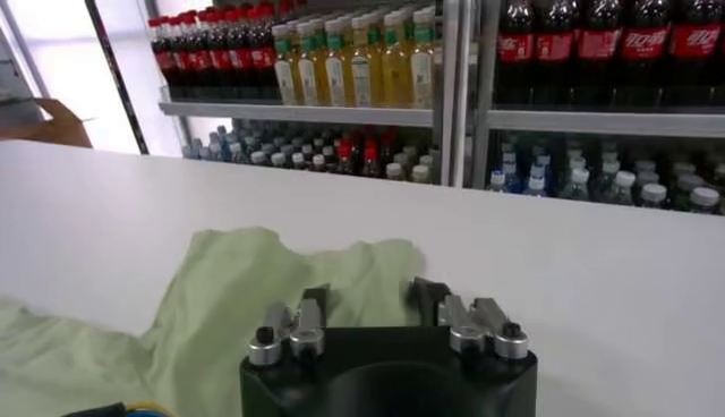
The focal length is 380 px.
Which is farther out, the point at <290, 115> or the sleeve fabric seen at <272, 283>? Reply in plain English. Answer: It would be the point at <290, 115>.
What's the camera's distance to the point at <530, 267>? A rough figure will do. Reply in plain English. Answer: The camera is 24 cm from the point at <530, 267>.
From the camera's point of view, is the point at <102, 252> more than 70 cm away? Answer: Nope.
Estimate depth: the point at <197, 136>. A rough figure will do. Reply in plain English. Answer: I'd estimate 209 cm.
